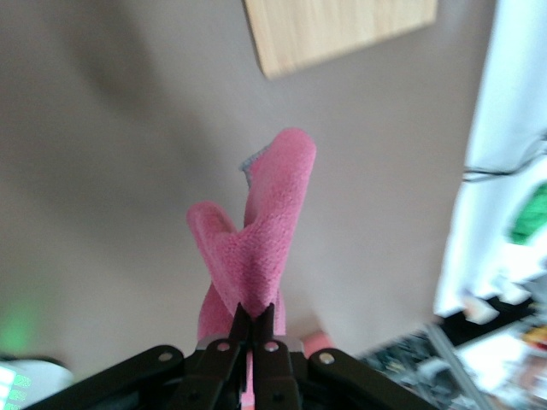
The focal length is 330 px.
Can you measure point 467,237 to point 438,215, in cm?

It's about 15.9 cm.

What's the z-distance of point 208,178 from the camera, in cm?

Approximately 49.6 cm.

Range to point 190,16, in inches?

It's roughly 14.3 in from the lens.

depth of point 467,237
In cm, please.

Close to 80.7 cm.

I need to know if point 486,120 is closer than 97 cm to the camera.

yes

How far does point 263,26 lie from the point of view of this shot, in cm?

That's 38.2 cm.

